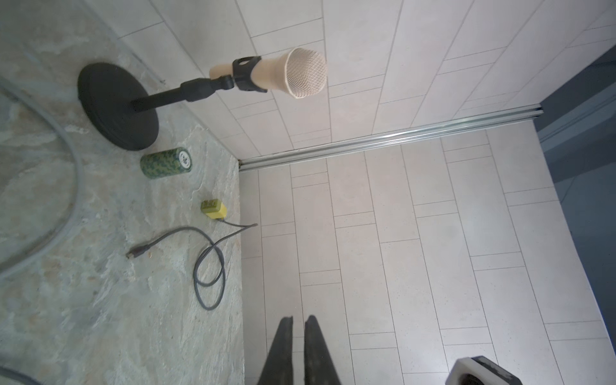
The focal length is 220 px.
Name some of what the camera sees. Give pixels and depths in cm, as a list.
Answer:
- microphone stand (116, 106): 29.8 cm
- green patterned cylinder (167, 163): 33.5 cm

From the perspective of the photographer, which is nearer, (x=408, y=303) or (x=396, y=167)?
(x=408, y=303)

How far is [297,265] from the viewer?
685 mm

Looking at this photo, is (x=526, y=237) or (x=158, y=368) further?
(x=526, y=237)

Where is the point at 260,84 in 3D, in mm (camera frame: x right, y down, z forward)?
(-51, -147, 287)

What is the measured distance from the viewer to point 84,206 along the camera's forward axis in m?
0.26

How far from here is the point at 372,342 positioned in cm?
60.8

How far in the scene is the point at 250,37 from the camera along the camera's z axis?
378 millimetres

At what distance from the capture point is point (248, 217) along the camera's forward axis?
2.441ft

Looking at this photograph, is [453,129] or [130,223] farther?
[453,129]

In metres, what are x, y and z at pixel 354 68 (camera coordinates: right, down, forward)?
(0.118, -0.268, 0.457)

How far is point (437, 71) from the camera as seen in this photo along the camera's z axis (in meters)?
0.48

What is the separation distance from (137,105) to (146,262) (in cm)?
22.1

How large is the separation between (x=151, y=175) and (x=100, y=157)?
71 millimetres

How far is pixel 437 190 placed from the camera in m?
0.67

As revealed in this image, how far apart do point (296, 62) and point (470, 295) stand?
0.71 metres

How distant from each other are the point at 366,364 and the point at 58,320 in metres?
0.66

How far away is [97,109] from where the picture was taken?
27.2cm
